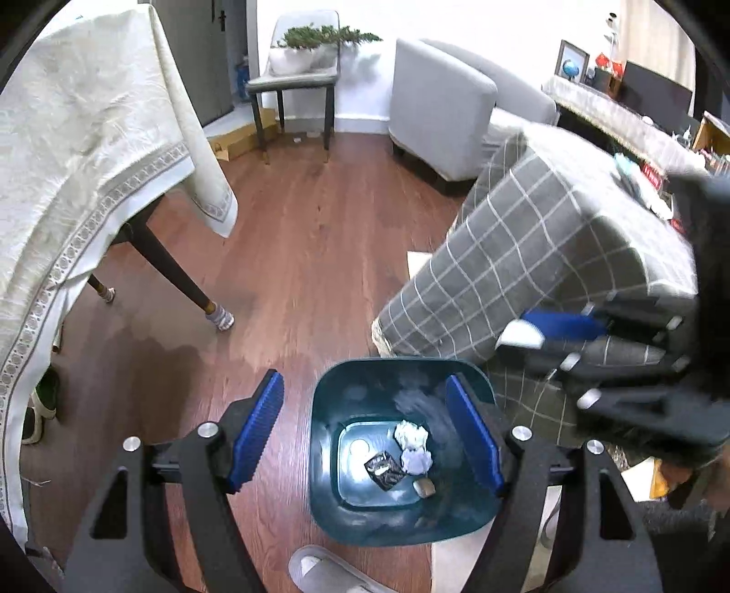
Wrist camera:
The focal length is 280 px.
Input: I need to know: is point [489, 305] nearer the camera than point [219, 399] is? True or false?
Output: True
Input: Along the viewing direction, how far away is point [524, 158] in cm?
Output: 22.7 cm
Input: Can you tell me whether point [409, 435] or point [492, 305] is closer to the camera?
Output: Point [492, 305]
Input: What is the distance between the camera and point [562, 376] in cm?
Output: 10.2 cm
Input: Could you estimate how far point [251, 268] is from the camera in cm?
Output: 78.9 cm
Input: Please determine how far apart point [562, 376] and point [524, 158] are. Use cm.
Output: 23.5 cm
